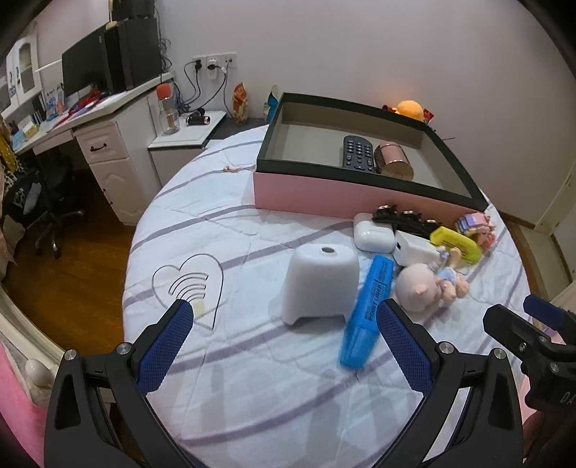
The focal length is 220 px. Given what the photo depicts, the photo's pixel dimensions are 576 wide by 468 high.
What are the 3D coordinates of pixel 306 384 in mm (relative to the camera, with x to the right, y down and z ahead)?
(16, 101, 128)

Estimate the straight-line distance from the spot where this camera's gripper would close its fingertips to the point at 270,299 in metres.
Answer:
0.04

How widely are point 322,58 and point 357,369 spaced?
1.20 metres

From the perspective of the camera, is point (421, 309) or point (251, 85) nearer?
point (421, 309)

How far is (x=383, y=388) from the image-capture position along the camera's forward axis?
12.3 centimetres

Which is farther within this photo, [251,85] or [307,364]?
[251,85]

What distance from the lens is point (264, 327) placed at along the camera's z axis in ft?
0.50

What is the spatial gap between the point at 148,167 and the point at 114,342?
33.54 inches

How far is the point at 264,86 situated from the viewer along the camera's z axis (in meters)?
0.96

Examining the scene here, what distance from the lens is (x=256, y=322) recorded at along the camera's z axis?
6.09 inches

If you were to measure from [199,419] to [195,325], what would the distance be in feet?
0.24

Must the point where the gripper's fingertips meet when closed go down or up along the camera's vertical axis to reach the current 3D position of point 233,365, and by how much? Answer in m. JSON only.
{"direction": "down", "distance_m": 0.054}

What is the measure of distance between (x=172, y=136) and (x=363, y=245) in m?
1.04

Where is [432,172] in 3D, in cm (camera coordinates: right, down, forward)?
(25.4, -10.9, 30.3)

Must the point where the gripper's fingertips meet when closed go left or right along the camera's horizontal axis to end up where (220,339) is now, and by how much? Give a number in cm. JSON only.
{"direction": "left", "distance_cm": 4.5}

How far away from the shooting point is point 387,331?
93 millimetres

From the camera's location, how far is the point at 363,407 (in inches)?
4.53

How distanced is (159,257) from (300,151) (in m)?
0.23

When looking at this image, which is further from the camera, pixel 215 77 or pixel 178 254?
pixel 215 77

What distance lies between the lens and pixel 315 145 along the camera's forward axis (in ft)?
1.03

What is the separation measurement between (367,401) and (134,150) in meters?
1.08

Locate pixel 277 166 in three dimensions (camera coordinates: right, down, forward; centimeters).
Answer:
(-0.4, -6.3, 19.2)

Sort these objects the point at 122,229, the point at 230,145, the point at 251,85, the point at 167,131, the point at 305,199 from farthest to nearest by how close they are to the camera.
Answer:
the point at 122,229
the point at 251,85
the point at 167,131
the point at 230,145
the point at 305,199

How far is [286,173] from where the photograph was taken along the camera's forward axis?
19.5 cm

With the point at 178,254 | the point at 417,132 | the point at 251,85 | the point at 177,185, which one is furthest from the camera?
the point at 251,85

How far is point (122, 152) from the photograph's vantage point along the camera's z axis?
27.76 inches

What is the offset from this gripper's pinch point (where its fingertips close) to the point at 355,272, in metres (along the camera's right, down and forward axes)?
(0.048, -0.012, 0.008)
